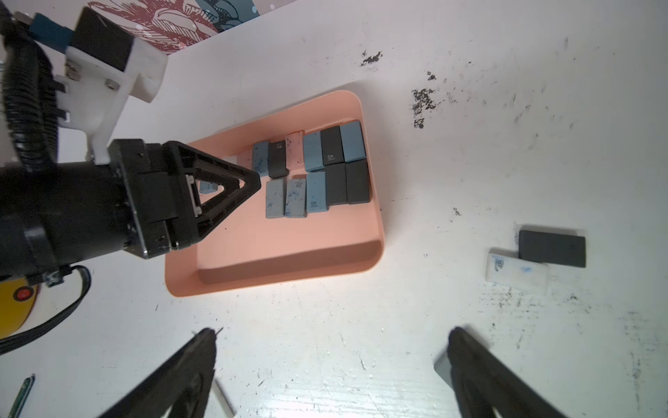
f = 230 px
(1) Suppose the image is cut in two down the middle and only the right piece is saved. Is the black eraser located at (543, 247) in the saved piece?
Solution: Yes.
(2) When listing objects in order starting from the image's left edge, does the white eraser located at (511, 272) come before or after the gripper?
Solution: After.
